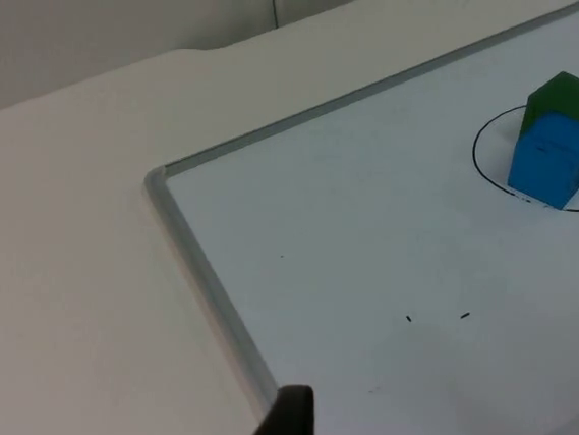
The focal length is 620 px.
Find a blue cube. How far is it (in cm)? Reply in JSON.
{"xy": [555, 155], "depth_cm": 48.6}
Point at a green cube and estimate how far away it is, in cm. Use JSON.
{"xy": [568, 96], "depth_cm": 52.3}
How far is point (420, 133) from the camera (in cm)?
58.7
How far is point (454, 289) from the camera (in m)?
0.468
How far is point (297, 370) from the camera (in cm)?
43.3
